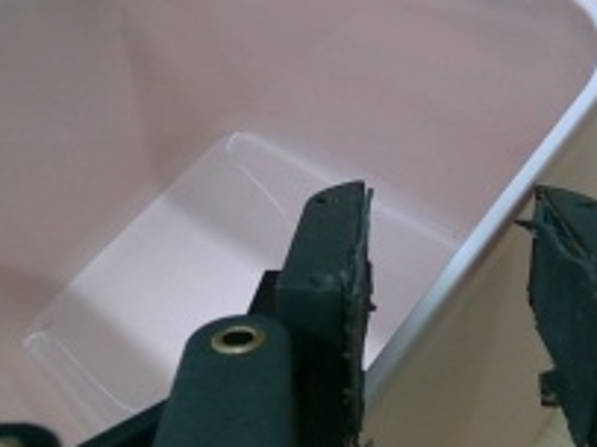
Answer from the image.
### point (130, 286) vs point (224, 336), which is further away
Point (130, 286).

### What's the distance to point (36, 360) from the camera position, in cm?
29 cm.

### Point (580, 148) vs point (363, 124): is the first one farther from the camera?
No.

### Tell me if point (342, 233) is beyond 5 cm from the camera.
Yes.

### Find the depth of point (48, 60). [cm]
26 cm.

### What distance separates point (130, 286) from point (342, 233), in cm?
22 cm.

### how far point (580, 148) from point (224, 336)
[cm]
6 cm.

